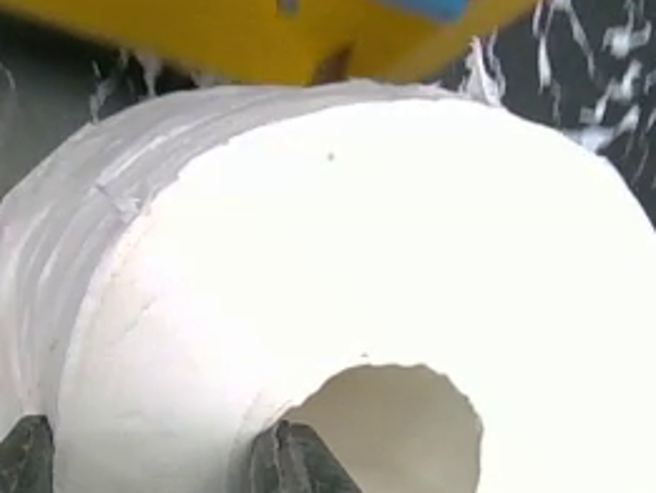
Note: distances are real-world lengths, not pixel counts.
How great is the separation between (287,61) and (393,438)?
25.7 cm

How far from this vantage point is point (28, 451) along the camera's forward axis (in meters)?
0.119

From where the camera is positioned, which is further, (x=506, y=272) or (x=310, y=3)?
(x=310, y=3)

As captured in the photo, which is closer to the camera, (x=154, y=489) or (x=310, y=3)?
(x=154, y=489)

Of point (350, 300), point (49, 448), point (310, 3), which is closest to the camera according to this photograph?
point (49, 448)

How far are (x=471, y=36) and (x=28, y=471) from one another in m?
0.221

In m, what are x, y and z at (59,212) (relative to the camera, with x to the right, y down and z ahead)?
(-0.047, -0.006, 0.169)

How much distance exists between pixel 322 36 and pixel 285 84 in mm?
25

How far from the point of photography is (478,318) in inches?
6.23

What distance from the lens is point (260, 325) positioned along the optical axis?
14.2 centimetres

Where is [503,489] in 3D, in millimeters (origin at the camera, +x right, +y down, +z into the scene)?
(29, 41, 167)

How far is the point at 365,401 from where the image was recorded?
6.85 inches

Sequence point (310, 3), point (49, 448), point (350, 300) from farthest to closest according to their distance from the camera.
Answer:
point (310, 3) → point (350, 300) → point (49, 448)

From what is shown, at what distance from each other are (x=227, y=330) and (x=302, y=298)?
0.48 inches

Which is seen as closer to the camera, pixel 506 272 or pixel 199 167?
pixel 199 167

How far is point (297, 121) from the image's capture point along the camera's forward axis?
0.460 ft

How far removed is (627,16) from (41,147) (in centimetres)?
26.2

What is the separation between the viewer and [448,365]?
15.7cm

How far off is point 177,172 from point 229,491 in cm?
4.8

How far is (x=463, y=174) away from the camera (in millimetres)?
153

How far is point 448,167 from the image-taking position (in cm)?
15.2

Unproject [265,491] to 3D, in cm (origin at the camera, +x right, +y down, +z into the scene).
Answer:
(-0.8, 3.2, 12.7)

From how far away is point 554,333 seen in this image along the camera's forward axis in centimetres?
16.5
